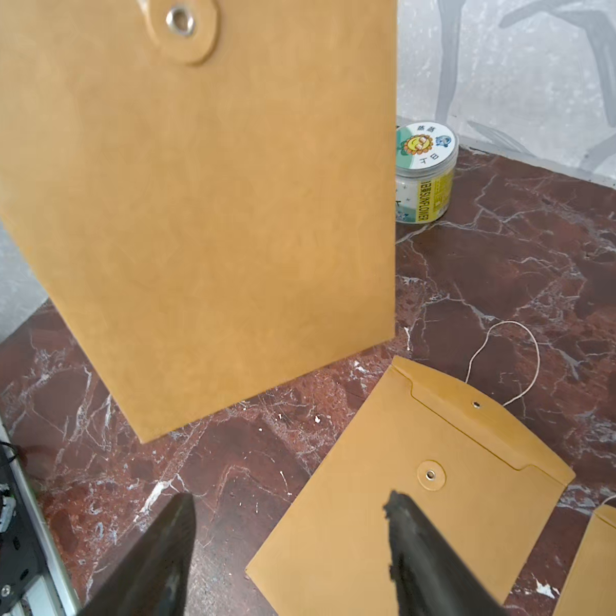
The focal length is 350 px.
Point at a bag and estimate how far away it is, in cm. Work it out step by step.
Location: (189, 213)
Opposite edges: (1, 221), (394, 221)
Size in the image = 394 - 1 = 393 px
Real size ≈ 17.2 cm
Depth = focal length * real size / size in the image = 350 * 17.2 / 393 = 15.3 cm
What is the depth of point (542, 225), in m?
0.411
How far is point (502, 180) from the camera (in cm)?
45.4
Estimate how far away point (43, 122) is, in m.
0.118
